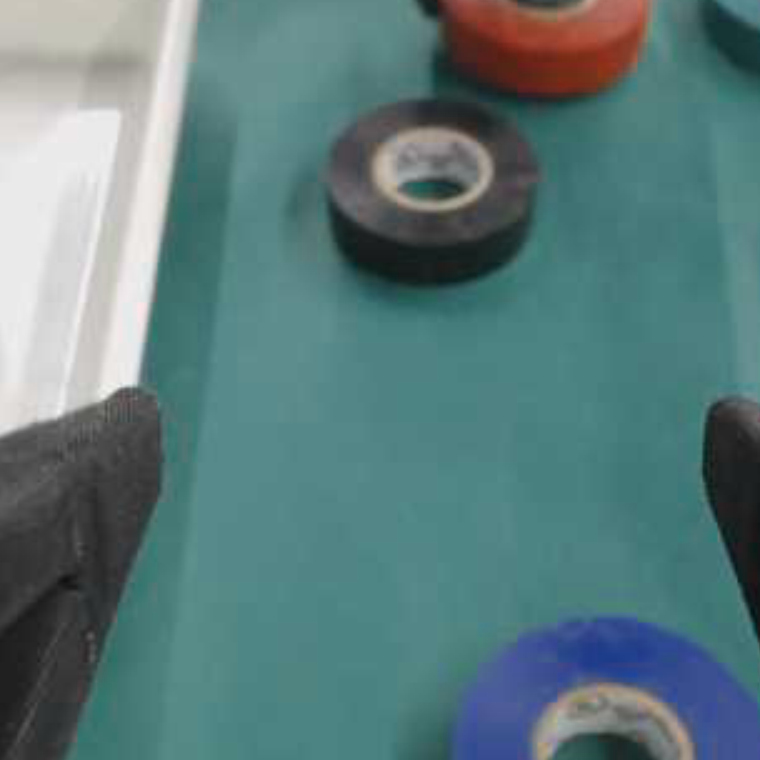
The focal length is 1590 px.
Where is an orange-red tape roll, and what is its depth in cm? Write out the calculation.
Location: (513, 46)
Endpoints: (446, 12), (648, 12)
Apparent size = 648 − 446 = 202 px
True size ≈ 7.0 cm
Depth = focal length × true size / apparent size = 1590 × 7.0 / 202 = 55.1 cm
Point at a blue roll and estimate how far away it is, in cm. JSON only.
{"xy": [618, 676], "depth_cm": 38.5}
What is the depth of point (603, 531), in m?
0.433
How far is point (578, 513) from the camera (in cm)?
43.6
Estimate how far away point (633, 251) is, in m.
0.501
